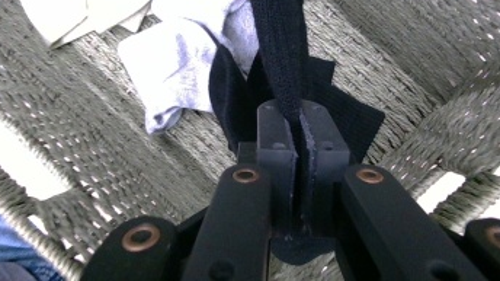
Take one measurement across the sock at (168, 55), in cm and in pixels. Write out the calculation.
Real size ≈ 6.4 cm
Opposite edges: (158, 25), (188, 108)
Apparent size = √((188 − 158)² + (108 − 25)²) = 88 px
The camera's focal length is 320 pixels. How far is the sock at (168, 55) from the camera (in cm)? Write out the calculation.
Distance from the camera = focal length × real size / apparent size = 320 × 6.4 / 88 = 23.3 cm
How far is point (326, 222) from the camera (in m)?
0.082
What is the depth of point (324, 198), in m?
0.081
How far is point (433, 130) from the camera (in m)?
0.218
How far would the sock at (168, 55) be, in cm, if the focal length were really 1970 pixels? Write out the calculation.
Distance from the camera = focal length × real size / apparent size = 1970 × 6.4 / 88 = 143.3 cm
